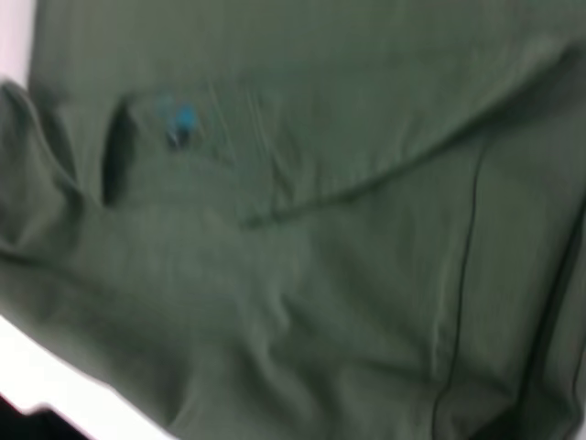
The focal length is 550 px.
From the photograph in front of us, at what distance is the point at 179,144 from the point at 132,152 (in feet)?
0.194

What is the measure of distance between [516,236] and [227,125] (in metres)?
0.194

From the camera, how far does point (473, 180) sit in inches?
9.78

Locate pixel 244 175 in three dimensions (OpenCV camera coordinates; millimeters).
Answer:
(-33, -28, 339)

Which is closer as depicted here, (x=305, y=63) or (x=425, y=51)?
(x=425, y=51)

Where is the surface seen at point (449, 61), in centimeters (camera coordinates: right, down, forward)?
(6.9, -7.3, 25.6)

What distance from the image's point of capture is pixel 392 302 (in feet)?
0.874

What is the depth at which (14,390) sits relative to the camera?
1.782ft

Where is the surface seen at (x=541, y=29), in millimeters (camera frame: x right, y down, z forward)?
(99, -78, 228)

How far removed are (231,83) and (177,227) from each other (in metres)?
0.103

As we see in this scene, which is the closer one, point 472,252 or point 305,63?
point 472,252

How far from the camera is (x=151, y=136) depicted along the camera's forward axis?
407 millimetres

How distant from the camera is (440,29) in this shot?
0.254m

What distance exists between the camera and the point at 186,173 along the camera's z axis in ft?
1.227

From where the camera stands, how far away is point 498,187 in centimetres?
23.8

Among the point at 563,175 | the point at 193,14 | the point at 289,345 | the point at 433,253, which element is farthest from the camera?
the point at 193,14

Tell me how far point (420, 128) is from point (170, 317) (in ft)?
0.704

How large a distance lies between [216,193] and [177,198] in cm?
4.0

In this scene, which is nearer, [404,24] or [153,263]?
[404,24]

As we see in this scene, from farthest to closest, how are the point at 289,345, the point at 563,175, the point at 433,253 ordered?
the point at 289,345 > the point at 433,253 > the point at 563,175

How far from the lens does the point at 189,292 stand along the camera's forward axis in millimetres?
365

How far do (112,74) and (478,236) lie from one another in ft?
1.083

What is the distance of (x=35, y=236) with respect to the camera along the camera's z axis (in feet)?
1.623
